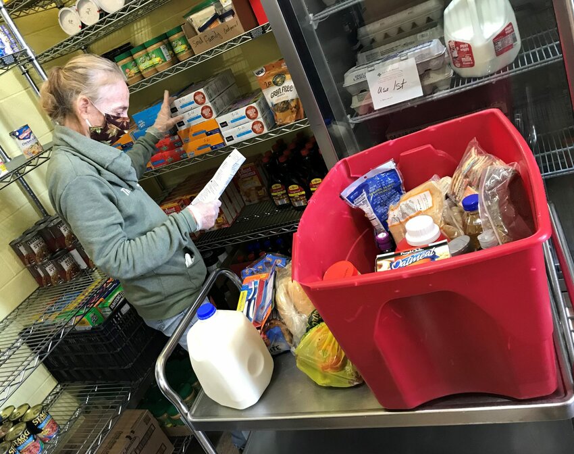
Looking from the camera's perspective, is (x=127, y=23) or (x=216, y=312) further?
(x=127, y=23)

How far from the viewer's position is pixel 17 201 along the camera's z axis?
2344 mm

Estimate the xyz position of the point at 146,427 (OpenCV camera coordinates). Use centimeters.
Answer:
(-68, 97, 210)

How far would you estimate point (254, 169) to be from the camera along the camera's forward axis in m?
2.35

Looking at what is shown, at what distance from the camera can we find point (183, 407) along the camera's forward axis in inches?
47.1

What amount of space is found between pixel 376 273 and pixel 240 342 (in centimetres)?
51

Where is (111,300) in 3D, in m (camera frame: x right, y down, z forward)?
(-0.85, 0.36, 2.10)

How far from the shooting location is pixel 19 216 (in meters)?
2.35

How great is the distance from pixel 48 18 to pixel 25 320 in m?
1.72

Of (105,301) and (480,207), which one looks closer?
(480,207)

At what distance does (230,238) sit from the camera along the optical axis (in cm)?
226

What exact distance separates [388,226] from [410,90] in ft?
2.07

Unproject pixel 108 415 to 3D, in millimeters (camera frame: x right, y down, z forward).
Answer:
(-847, 895, 2047)

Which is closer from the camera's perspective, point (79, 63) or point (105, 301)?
point (79, 63)

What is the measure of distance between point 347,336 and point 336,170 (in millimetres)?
496

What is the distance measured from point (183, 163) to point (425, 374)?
1611mm

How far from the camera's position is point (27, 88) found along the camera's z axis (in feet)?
8.29

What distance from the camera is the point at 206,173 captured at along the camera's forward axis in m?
2.51

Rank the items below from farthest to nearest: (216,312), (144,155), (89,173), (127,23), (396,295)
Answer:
(127,23), (144,155), (89,173), (216,312), (396,295)

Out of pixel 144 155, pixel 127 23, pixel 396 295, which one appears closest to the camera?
pixel 396 295

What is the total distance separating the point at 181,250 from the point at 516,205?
123cm

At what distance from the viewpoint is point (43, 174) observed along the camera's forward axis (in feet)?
8.29

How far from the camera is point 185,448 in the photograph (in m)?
2.22
